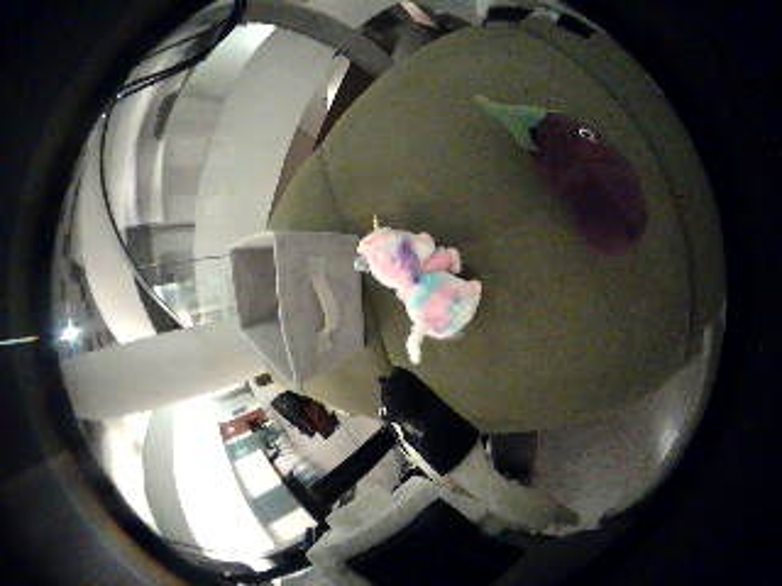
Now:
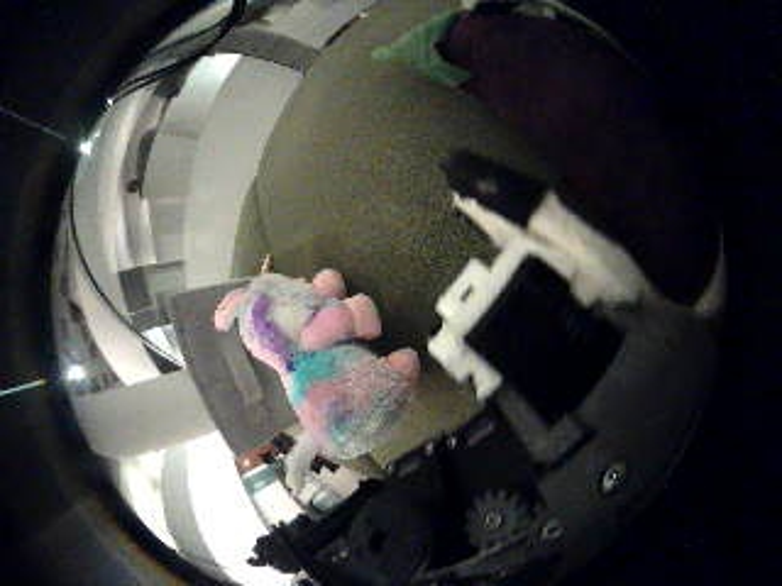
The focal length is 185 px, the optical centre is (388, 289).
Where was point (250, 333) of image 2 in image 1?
[393, 259]
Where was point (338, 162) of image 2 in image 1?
[433, 165]
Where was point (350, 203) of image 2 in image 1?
[441, 195]
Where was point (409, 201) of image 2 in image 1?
[482, 203]
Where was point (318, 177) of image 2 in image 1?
[412, 169]
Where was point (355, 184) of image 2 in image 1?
[446, 184]
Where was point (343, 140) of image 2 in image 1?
[438, 151]
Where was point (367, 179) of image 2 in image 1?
[456, 183]
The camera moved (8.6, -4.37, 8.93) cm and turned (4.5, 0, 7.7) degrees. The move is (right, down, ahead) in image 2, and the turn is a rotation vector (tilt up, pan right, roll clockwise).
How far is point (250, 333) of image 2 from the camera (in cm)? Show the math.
Same point in image 1: (393, 259)
Lens distortion: too large to triangulate
Estimated depth ≈ 9.6 cm
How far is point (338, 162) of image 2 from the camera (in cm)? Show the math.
Same point in image 1: (433, 165)
Lens distortion: too large to triangulate
Estimated depth ≈ 14.8 cm
